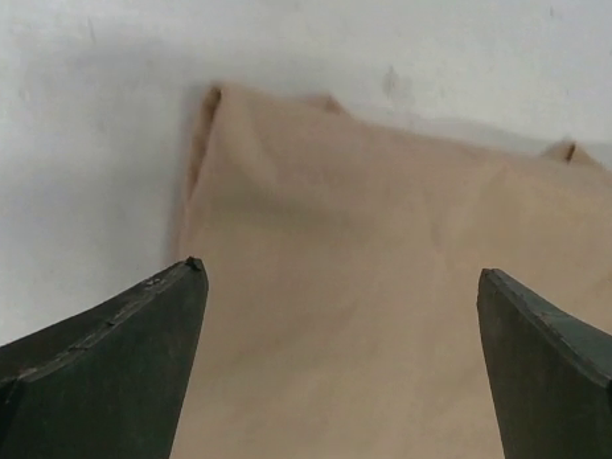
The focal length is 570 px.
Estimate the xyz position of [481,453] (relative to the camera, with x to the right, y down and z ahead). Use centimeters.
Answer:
(10.3, 13.0, 32.7)

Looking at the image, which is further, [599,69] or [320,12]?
[599,69]

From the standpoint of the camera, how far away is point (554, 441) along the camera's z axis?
0.287ft

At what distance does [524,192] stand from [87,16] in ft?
0.69

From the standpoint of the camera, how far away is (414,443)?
309 millimetres

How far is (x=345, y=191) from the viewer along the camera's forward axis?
0.26 meters

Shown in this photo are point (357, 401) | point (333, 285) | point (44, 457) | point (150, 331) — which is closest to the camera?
point (44, 457)

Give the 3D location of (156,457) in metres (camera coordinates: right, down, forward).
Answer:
(-0.030, 0.047, 0.122)

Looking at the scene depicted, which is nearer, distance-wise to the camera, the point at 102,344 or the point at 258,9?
the point at 102,344

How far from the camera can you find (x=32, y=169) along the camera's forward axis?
0.22 m

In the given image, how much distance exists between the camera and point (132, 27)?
0.22m

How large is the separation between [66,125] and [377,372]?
182mm

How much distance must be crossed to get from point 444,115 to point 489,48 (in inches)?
1.67

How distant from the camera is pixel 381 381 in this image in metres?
0.29

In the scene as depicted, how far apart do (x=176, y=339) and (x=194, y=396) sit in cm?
14.2

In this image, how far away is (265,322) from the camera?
265mm

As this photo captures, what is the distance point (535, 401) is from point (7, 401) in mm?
80

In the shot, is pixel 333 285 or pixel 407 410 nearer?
pixel 333 285

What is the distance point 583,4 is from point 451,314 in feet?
0.60

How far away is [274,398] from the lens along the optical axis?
0.28 m

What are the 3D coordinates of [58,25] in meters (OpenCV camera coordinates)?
(-0.090, -0.075, 0.216)

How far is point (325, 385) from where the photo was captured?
28.4 centimetres

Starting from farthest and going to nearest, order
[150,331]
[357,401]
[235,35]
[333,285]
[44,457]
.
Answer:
[357,401] > [333,285] > [235,35] > [150,331] > [44,457]
